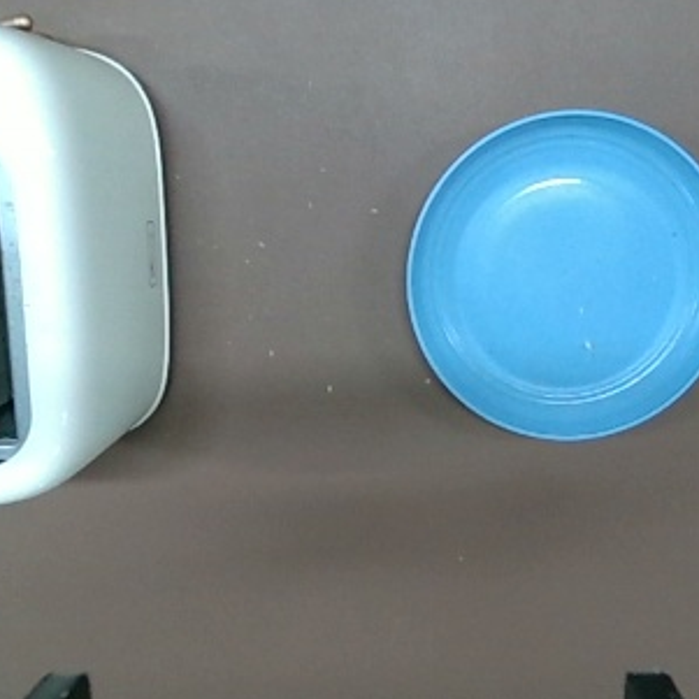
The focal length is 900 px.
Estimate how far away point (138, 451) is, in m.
0.576
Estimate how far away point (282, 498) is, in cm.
58.3
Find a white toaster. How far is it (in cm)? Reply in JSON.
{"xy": [10, 138], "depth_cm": 38.6}
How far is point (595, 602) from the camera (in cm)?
59.9
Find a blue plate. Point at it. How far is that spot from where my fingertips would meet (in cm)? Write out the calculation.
Where the fingertips would meet: pixel (362, 691), depth ≈ 16.4 cm
Blue plate: pixel (574, 249), depth ≈ 55.1 cm
Forward = object depth − fingertip depth = 55.1 − 16.4 = 38.7 cm
Right of the fingertips ≈ 10.6 cm
Down from the fingertips ≈ -12.4 cm
Distance = √(forward² + right² + down²) = √(38.7² + 10.6² + (-12.4)²) = 42.0 cm
